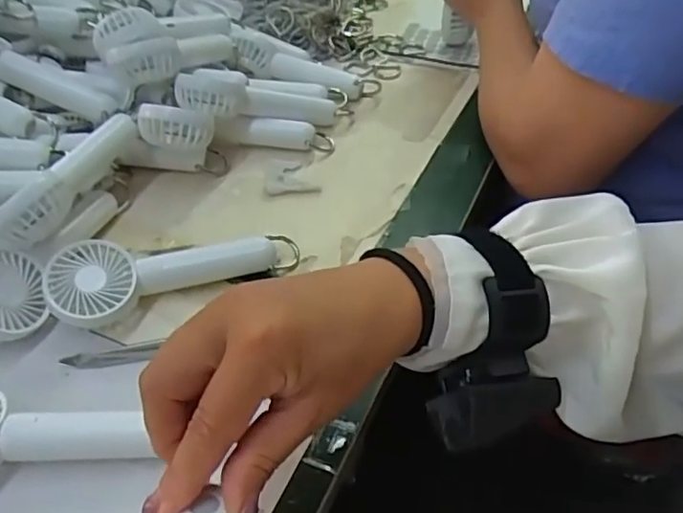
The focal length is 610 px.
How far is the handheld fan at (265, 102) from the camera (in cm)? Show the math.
Edge pixels: (174, 87), (335, 121)
Physical span: about 14.7 cm
Apparent span = sqrt((335 - 174)^2 + (121 - 87)^2) = 165 px
Distance from the camera = focal length * physical span / apparent span = 610 * 14.7 / 165 = 54.3 cm
